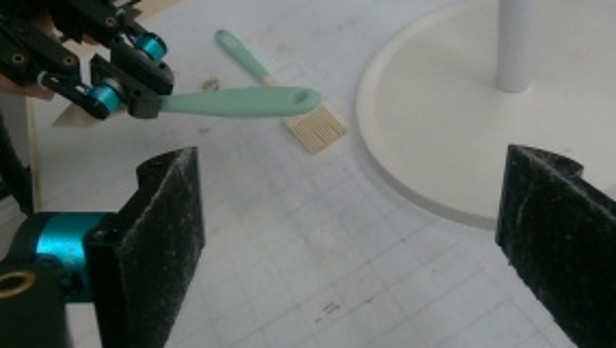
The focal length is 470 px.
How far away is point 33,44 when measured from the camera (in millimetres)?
225

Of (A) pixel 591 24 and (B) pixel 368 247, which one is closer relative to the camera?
(B) pixel 368 247

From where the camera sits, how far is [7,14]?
22.5cm

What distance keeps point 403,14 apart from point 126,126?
0.261 m

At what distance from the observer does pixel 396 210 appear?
0.284 metres

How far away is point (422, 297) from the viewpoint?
0.248 meters

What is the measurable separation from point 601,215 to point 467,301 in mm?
181

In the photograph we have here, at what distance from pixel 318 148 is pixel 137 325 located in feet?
0.862

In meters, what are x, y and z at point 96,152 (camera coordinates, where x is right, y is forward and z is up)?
(-0.183, 0.403, 0.019)

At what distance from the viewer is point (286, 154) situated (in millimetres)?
338

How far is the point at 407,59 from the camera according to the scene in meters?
0.348

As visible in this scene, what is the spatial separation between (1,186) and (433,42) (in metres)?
1.520

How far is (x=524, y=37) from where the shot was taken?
0.880ft

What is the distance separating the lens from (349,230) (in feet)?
0.935

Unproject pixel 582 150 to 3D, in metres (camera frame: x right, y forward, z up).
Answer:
(0.152, 0.261, 0.013)

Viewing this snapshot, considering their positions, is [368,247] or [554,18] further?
[554,18]

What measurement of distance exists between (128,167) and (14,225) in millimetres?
1221

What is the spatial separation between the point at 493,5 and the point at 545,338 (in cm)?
24.9

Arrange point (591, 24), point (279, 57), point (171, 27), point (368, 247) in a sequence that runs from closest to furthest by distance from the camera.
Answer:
1. point (368, 247)
2. point (591, 24)
3. point (279, 57)
4. point (171, 27)

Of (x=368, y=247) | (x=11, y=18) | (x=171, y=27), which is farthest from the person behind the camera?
(x=171, y=27)

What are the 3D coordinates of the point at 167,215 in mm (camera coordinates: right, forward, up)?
(-25, 84, -7)

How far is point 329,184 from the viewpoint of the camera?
310mm

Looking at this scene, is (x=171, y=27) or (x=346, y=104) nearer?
(x=346, y=104)
